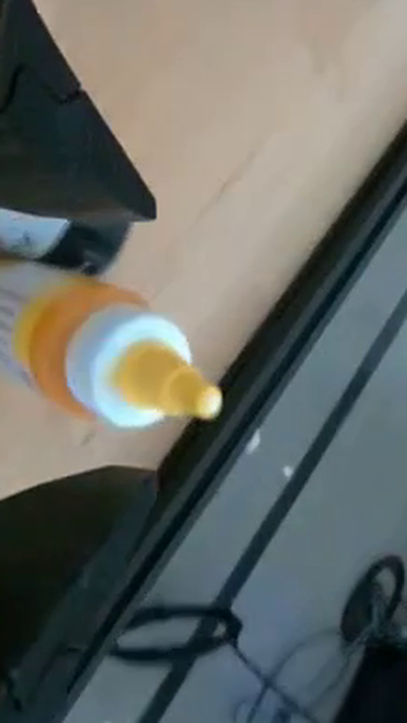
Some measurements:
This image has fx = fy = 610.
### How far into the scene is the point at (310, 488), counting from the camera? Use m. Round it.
roughly 1.7 meters

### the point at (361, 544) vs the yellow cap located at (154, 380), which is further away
the point at (361, 544)

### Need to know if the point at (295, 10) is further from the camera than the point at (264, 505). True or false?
false

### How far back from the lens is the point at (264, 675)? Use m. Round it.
roughly 1.8 meters

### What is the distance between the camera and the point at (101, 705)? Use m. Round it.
roughly 1.4 meters

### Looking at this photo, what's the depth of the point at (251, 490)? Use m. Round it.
roughly 1.6 meters

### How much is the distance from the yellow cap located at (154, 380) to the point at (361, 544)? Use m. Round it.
roughly 2.0 meters

